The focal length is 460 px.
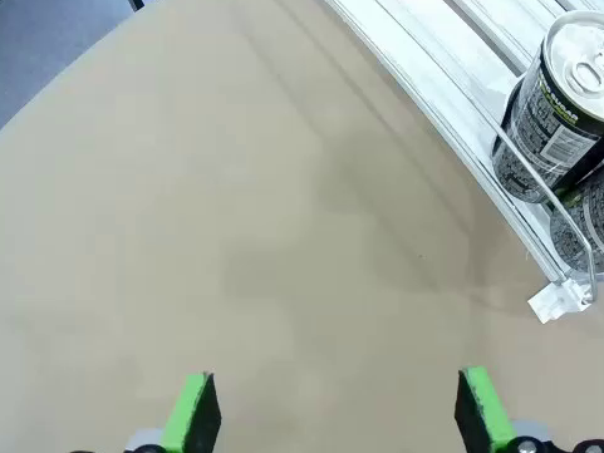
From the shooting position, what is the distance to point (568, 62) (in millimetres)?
140

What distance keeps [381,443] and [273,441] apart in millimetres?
65

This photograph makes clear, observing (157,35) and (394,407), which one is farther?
(157,35)

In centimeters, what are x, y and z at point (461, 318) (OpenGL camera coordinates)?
(9.1, -5.3, -24.5)

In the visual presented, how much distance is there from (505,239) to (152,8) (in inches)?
12.82

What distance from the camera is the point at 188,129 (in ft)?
0.996

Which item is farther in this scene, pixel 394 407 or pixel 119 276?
pixel 119 276

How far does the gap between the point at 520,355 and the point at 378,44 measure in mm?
217

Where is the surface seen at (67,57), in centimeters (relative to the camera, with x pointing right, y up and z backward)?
(-91.0, 64.8, -149.4)

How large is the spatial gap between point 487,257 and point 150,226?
217mm

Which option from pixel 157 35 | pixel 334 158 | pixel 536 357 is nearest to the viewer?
pixel 536 357

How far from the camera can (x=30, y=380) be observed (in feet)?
0.956

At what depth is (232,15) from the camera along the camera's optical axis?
318mm

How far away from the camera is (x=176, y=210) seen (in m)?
0.293

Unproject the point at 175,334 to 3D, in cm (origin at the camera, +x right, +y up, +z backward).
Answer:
(-8.2, -6.8, -27.6)

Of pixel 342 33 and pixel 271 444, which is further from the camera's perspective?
pixel 342 33

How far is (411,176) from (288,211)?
7.8 cm

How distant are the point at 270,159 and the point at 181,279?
9.5 centimetres

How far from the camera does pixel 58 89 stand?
342 mm

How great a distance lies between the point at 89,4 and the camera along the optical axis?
154.2 centimetres

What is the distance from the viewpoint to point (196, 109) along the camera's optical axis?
1.003ft

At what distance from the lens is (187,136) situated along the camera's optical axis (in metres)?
0.303

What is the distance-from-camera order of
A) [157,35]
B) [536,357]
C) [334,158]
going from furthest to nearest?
[157,35], [334,158], [536,357]
